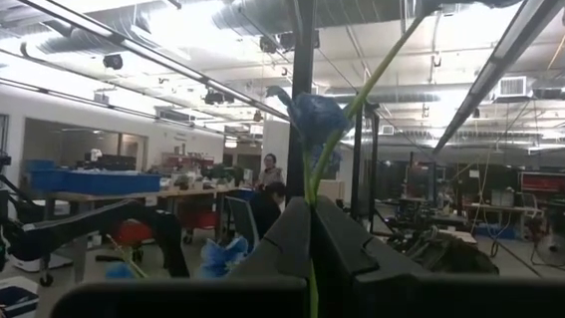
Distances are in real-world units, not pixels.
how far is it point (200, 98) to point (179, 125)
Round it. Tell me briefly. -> About 0.6 meters.
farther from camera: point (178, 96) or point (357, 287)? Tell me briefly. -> Point (178, 96) is further.
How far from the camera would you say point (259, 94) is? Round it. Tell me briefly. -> Estimated at 5.4 meters.
